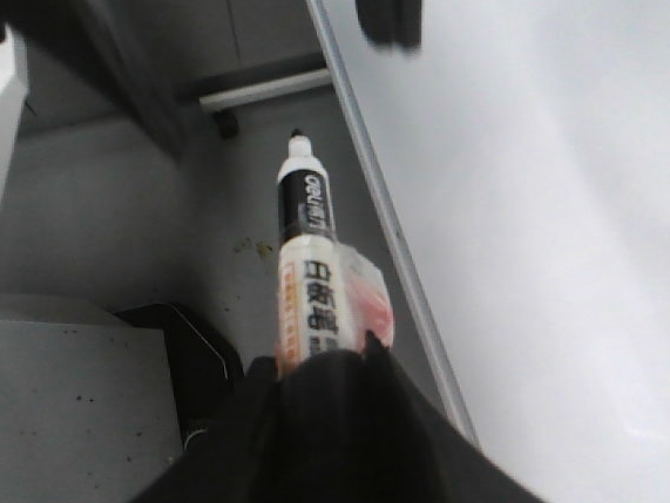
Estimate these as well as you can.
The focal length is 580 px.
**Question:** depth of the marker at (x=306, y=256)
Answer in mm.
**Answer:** 133

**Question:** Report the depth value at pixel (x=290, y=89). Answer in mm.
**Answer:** 1288

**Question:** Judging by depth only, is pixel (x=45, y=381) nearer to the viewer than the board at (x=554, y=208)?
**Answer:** nope

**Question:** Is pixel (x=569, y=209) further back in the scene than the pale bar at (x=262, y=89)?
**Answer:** nope

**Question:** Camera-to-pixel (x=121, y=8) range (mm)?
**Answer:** 124

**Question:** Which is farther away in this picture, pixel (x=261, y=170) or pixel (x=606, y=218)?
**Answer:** pixel (x=261, y=170)

